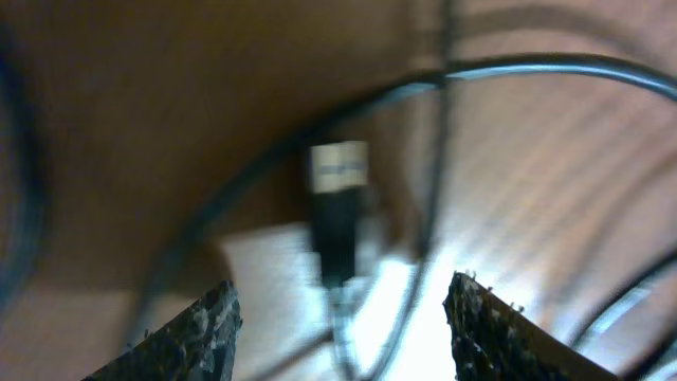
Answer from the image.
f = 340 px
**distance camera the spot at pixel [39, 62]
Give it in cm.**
7.3

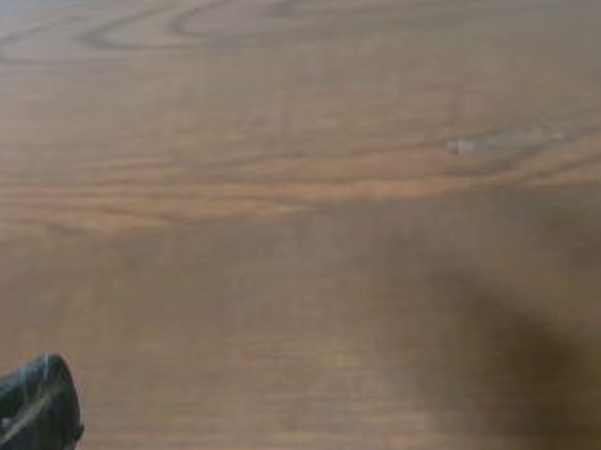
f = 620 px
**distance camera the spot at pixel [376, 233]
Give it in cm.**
41.4

